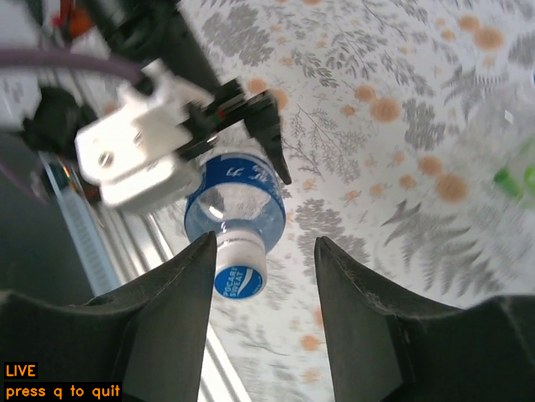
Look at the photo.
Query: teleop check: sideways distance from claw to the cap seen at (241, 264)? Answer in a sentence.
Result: To line the gripper up with the cap seen at (241, 264), it needs to move 0.012 metres left.
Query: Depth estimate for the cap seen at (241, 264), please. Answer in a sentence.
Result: The camera sees the cap seen at (241, 264) at a depth of 0.164 metres.
